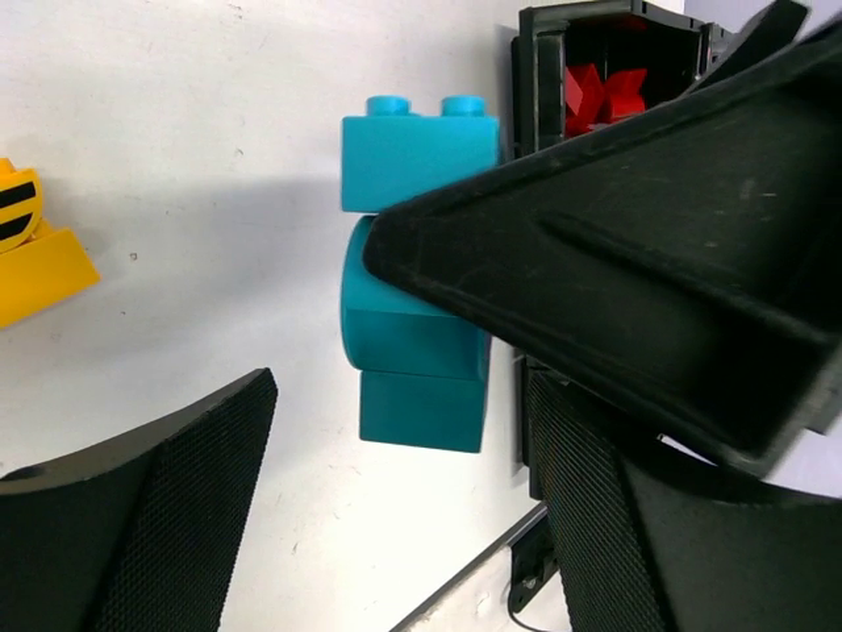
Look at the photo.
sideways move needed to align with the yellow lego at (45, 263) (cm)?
10.7 cm to the left
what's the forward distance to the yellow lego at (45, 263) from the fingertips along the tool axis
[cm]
approx. 2.8 cm
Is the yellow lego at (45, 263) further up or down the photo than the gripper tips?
up
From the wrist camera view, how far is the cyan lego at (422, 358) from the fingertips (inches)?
approx. 1.4 in
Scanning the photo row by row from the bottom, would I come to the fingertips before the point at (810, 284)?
yes
